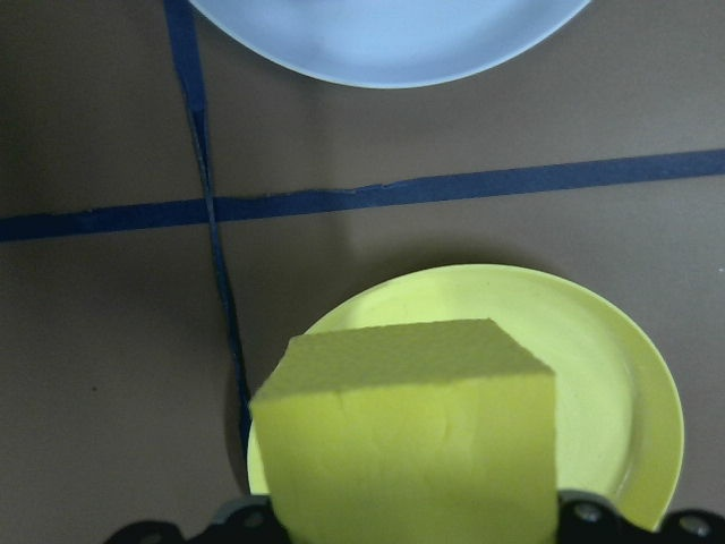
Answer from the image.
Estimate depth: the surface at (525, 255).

Roughly 23.1 cm.

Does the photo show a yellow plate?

Yes.

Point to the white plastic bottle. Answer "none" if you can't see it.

none

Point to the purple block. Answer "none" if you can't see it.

none

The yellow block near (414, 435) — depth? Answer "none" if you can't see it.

Roughly 10.6 cm.

